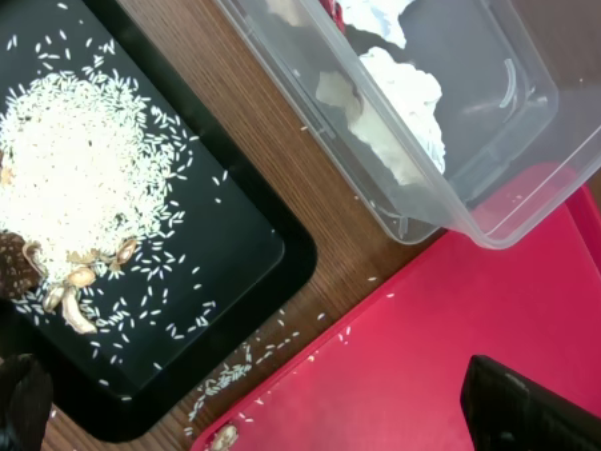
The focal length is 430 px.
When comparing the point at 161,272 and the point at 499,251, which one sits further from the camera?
the point at 499,251

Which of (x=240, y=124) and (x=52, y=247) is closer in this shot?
(x=52, y=247)

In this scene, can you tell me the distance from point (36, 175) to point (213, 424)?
0.21 metres

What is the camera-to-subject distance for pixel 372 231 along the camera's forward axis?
34.8cm

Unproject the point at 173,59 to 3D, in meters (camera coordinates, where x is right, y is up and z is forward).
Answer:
(-0.086, 0.113, 0.286)

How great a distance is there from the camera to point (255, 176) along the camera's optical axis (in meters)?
0.29

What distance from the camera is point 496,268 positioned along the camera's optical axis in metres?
0.39

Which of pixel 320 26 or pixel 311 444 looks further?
pixel 311 444

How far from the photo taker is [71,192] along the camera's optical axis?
0.27 metres

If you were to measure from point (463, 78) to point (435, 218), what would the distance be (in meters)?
0.13

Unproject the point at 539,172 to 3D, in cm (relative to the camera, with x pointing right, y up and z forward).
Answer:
(15.9, 3.5, 30.7)

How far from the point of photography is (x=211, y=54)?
293 millimetres

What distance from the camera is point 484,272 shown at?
386mm

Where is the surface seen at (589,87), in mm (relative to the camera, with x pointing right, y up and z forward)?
(206, 99, 329)

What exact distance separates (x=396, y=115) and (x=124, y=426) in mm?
257

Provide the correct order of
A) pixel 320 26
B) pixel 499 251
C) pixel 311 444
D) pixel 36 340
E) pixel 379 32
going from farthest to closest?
1. pixel 499 251
2. pixel 311 444
3. pixel 379 32
4. pixel 36 340
5. pixel 320 26

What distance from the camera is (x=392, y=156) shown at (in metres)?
0.28

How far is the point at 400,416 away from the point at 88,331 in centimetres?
26.1

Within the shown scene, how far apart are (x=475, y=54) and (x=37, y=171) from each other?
13.23 inches

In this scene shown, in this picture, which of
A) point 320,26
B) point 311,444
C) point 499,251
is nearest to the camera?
point 320,26

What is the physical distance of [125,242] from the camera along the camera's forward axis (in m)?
0.28

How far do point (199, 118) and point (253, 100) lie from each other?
44 mm

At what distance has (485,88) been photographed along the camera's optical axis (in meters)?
0.36
